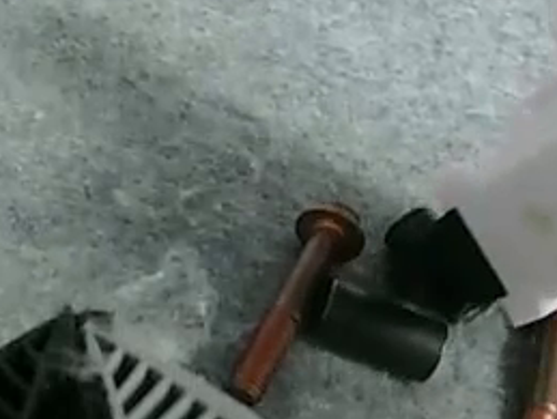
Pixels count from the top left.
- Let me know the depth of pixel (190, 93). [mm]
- 328 mm.
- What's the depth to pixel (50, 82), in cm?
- It's roughly 30.7 cm from the lens.
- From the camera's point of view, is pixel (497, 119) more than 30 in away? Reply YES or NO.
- NO
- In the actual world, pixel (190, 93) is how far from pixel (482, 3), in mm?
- About 176 mm.
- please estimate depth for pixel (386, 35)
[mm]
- Looks like 399 mm.
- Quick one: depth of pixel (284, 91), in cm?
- 34.8 cm.
